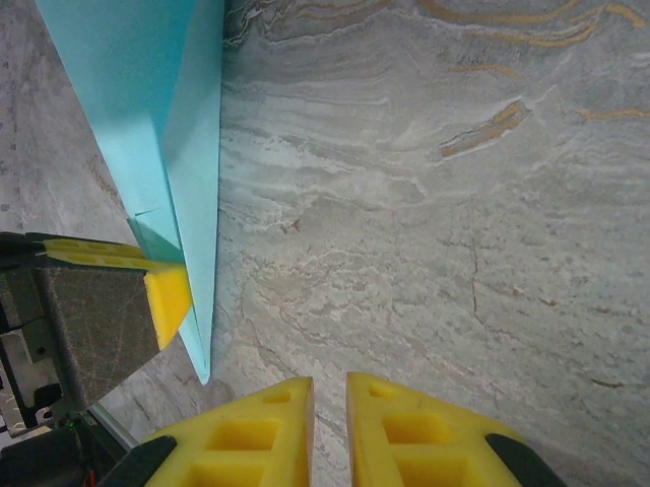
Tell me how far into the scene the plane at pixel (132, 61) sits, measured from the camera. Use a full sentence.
In camera coordinates, the plane at pixel (132, 61) has a depth of 15.2 centimeters.
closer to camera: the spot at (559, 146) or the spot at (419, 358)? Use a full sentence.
Of the spot at (419, 358) and the spot at (559, 146), the one nearer the lens is the spot at (559, 146).
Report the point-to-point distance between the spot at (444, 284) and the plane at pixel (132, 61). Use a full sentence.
The real-world distance between the spot at (444, 284) and the plane at pixel (132, 61) is approximately 14.2 centimeters.
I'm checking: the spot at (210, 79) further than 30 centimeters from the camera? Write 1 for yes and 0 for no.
0
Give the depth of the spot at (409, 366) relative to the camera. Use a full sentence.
The camera sees the spot at (409, 366) at a depth of 12.5 centimeters.
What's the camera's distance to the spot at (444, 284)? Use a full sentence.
From the viewpoint of this photo, the spot at (444, 284) is 11.5 centimeters away.
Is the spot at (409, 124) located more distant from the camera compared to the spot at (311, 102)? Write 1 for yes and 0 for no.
0
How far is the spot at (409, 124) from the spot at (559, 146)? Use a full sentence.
From the spot at (409, 124) to the spot at (559, 146) it is 4.2 centimeters.
